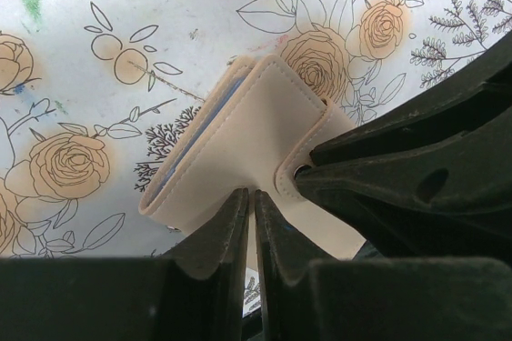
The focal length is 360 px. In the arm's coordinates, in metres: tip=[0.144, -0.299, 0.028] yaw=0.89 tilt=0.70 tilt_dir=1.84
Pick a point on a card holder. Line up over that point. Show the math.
Card holder: pixel (255, 131)
Spot straight below the gripper: (237, 185)
Error right in the image ≈ 0.002 m
Error up in the image ≈ 0.028 m
Image right, in the arm's axes = (cos(yaw), sin(yaw)) = (cos(0.89), sin(0.89)) = (0.629, 0.777)
Image up, in the arm's axes = (-sin(yaw), cos(yaw)) = (-0.777, 0.629)
Move = error right × image right + error up × image up = 0.002 × (0.629, 0.777) + 0.028 × (-0.777, 0.629) = (-0.020, 0.019) m
Target = tip + move = (0.144, -0.299) + (-0.020, 0.019) = (0.124, -0.280) m
Distance to move = √((-0.020)² + 0.019²) = 0.028 m
Lined up already (within 0.02 m)? 0.028 ≥ 0.02, so no
